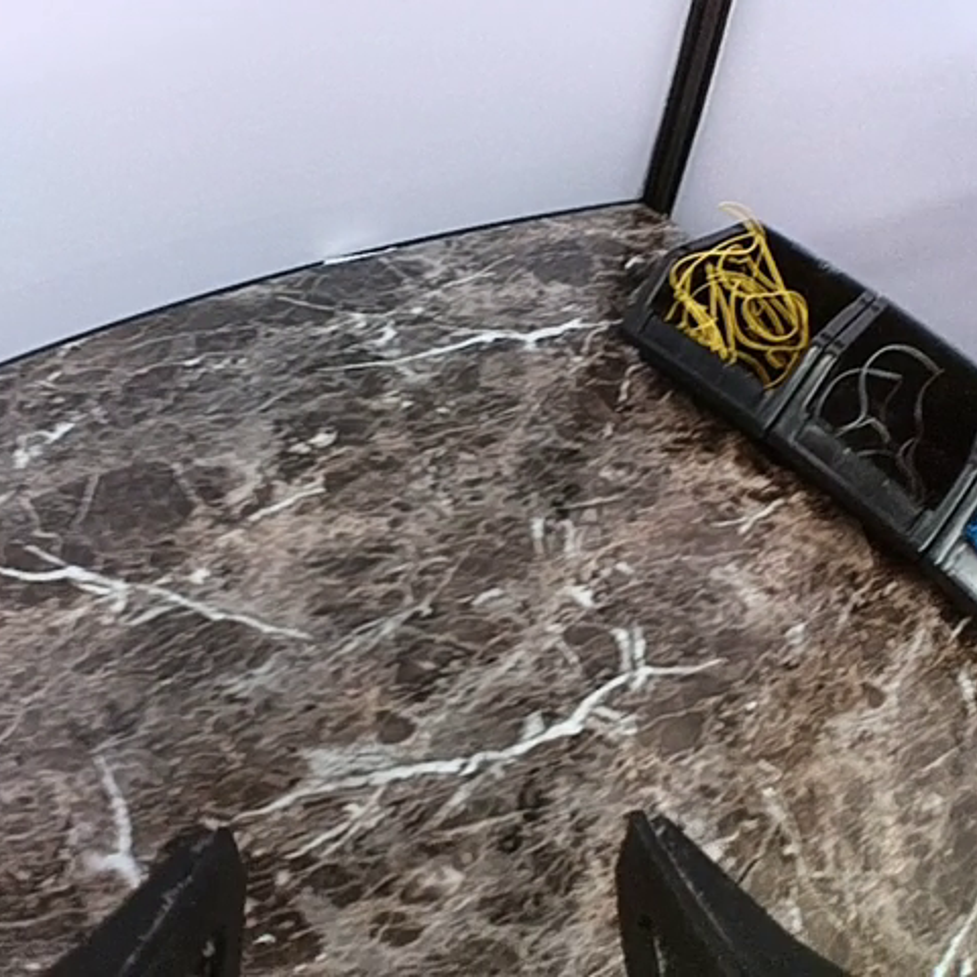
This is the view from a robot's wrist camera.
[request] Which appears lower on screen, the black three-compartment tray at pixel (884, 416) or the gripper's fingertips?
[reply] the gripper's fingertips
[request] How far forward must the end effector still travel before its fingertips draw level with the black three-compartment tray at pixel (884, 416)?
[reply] about 319 mm
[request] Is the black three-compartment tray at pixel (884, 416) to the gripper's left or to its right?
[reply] right
